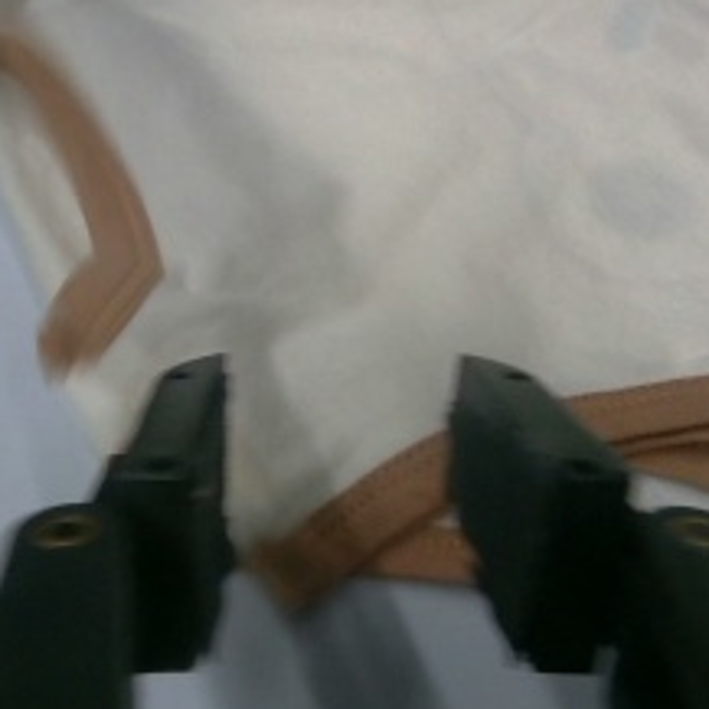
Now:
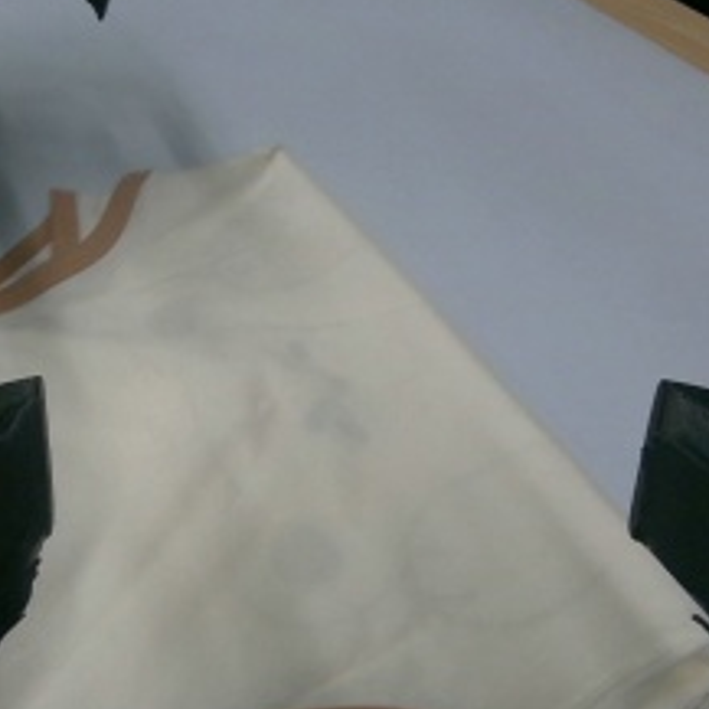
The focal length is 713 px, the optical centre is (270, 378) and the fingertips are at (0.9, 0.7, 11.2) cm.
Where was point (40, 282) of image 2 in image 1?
out of view
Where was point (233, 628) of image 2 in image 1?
[562, 284]
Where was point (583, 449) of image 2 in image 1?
out of view
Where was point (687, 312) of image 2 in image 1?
out of view
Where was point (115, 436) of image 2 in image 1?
[342, 66]
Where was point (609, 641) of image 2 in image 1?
out of view
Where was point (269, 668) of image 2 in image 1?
[623, 328]
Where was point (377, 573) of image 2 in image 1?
out of view
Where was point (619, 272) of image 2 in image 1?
out of view
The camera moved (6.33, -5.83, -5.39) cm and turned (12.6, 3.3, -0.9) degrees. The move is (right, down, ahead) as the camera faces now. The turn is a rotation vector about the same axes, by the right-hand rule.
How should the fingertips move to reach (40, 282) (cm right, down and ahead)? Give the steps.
Same point in image 1: out of view, so can't triangulate
Depth by eye: about 30.0 cm
Right of the camera = (x - centre x) * depth / focal length = (40 - 270) * 30.0 / 713 = -9.7 cm
Down from the camera = (y - centre y) * depth / focal length = (282 - 378) * 30.0 / 713 = -4.0 cm
From the fingertips = (right, down, depth) - fingertips = (-9.7, -4.0, 30.0) - (0.9, 0.7, 11.2) = (-10.6, -4.7, 18.8) cm
Is that point where the fingertips would close? no
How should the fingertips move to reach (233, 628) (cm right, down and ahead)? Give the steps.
Same point in image 1: (562, 284)
Lens distortion: small
Without the rotation = (562, 284) rotated by (-12.6, -3.3, 0.9) degrees = (514, 446)
Shift in x = 514 - 233 = 281 px
Pixels from centre = 514 - 270 = 244 px
Depth = (focal length * move right - pixels from centre * move ahead) / shift = (713 * 6.33 - 244 * (-5.39)) / 281 = (4513.29 - (-1315.16)) / 281 = 5828.45 / 281 = 20.7 cm
Right of the camera = (x - centre x) * depth / focal length = (233 - 270) * 20.7 / 713 = -1.1 cm
Down from the camera = (y - centre y) * depth / focal length = (628 - 378) * 20.7 / 713 = 7.3 cm
From the fingertips = (right, down, depth) - fingertips = (-1.1, 7.3, 20.7) - (0.9, 0.7, 11.2) = (-2.0, 6.6, 9.5) cm
Is that point where the fingertips would close? no
